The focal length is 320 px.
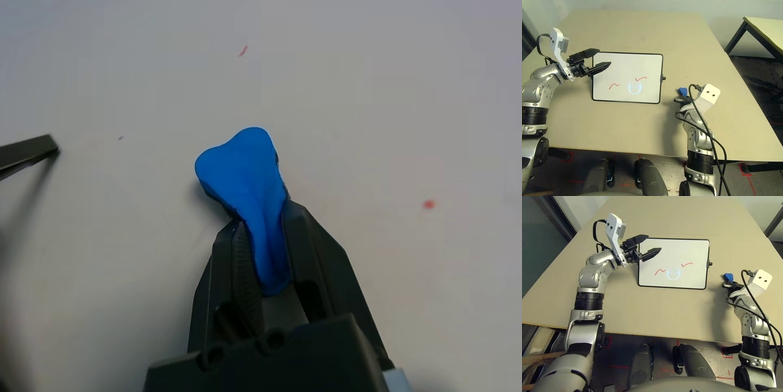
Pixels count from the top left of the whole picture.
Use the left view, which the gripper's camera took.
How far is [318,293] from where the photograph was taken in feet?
0.286

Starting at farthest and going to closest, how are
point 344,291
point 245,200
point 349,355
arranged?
point 245,200 → point 344,291 → point 349,355

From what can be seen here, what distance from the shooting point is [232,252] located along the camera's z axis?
0.370 ft

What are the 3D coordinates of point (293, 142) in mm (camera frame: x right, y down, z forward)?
(18, -26, 156)

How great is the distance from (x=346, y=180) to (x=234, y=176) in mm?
51

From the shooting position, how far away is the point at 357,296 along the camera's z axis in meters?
0.086

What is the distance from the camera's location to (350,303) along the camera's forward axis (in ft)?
0.271

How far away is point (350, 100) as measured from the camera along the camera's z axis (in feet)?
0.525

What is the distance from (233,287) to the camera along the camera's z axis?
0.328ft

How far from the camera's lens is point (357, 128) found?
0.155 meters

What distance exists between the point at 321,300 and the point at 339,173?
78 mm

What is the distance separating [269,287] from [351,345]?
0.204ft

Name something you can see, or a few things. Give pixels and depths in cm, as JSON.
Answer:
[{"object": "eraser", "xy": [248, 192], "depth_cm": 13.5}]

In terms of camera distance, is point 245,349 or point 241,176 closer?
point 245,349

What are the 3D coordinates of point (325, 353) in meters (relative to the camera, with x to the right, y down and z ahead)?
(0.013, 0.030, 0.062)

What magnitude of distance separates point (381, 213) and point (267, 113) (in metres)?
0.073

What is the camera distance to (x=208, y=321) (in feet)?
0.304

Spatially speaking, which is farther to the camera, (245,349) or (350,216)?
(350,216)
